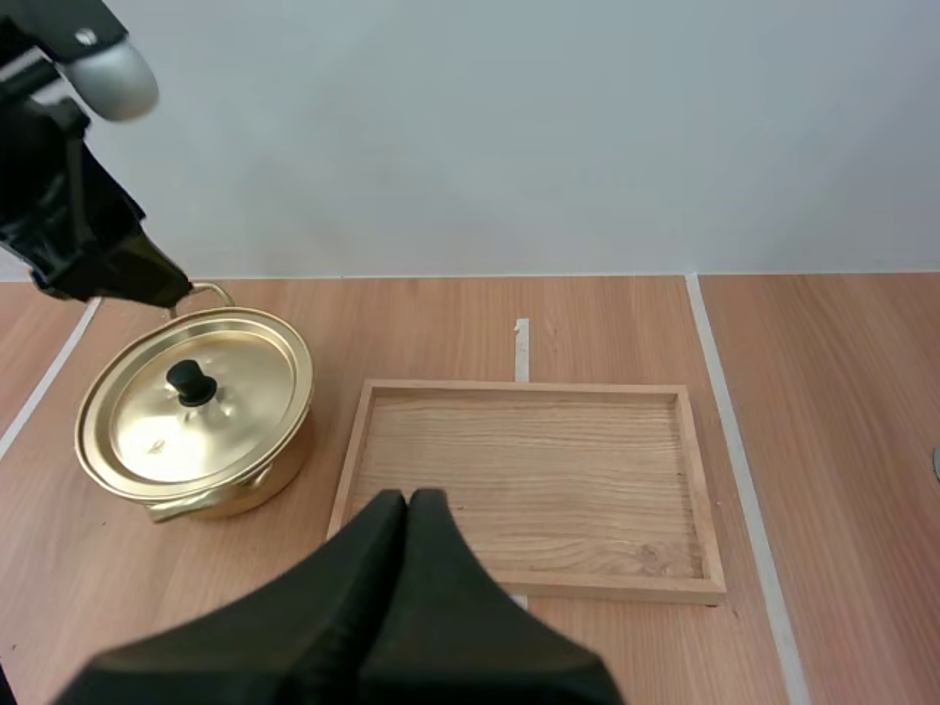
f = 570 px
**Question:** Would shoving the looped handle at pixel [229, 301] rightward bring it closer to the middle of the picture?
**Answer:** yes

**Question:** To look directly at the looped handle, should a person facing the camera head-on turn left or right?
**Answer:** right

